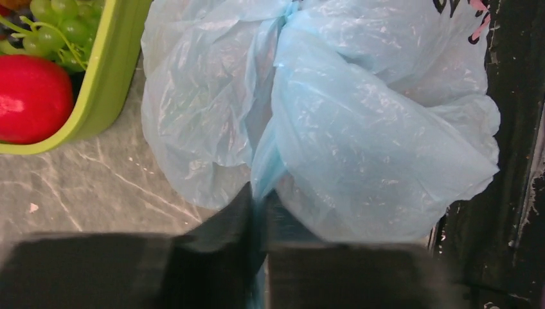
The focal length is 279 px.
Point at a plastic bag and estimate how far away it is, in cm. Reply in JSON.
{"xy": [359, 141], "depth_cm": 10.8}
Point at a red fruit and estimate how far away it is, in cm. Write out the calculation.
Location: (25, 96)
Edge pixels: (37, 56), (37, 142)
Size in the image = 142 - 56 = 86 px
Physical size: about 7.2 cm
Depth = focal length * physical size / size in the image = 279 * 7.2 / 86 = 23.4 cm
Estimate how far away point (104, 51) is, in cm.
23.1
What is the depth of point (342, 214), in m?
0.120
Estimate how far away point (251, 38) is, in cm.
13.0
